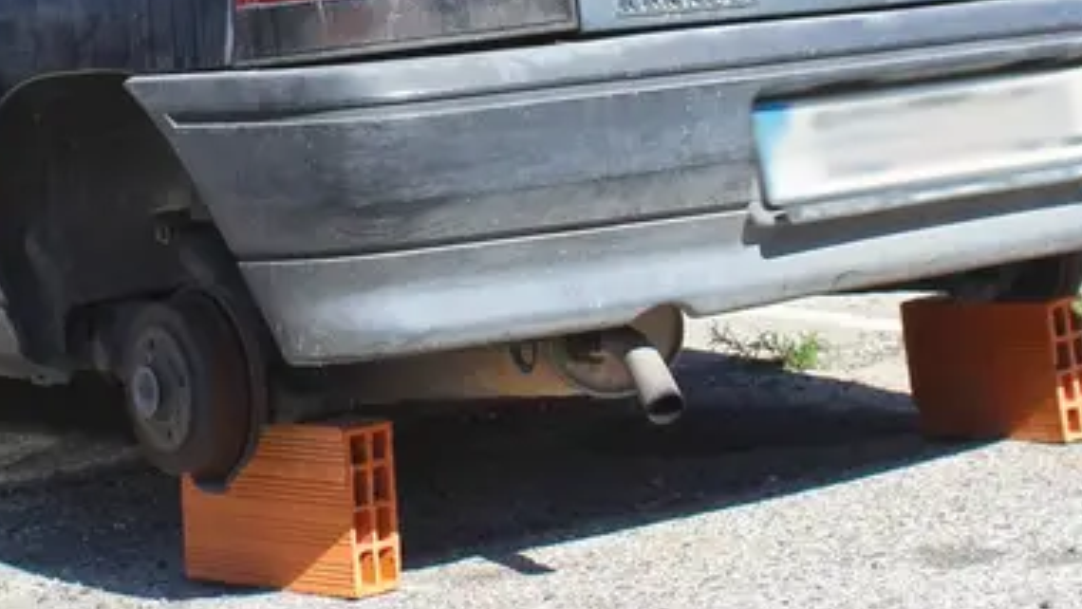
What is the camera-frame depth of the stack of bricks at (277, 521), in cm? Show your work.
Opposite edges: (179, 506), (399, 506)
Actual span across the view ~ 31.9 cm
Span in the image = 399 - 179 = 220 px
Focal length ~ 2500 px
Distance from the camera = focal length * actual span / span in the image = 2500 * 31.9 / 220 = 362.5 cm
